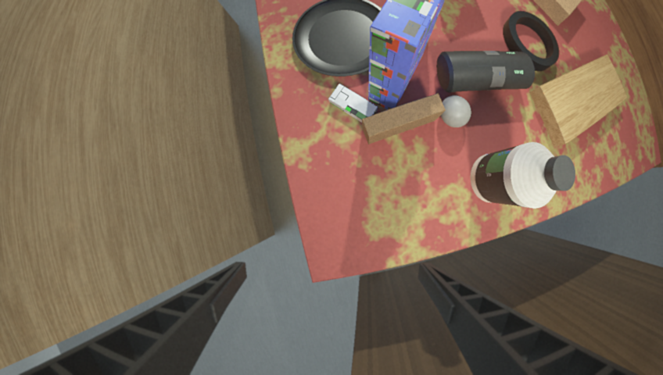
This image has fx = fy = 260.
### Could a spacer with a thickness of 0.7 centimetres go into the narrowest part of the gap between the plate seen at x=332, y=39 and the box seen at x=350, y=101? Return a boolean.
True

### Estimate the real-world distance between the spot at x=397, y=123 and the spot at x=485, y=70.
13.5 centimetres

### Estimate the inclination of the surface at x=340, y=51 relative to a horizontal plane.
0°

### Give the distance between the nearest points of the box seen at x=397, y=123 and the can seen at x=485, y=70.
2.5 centimetres

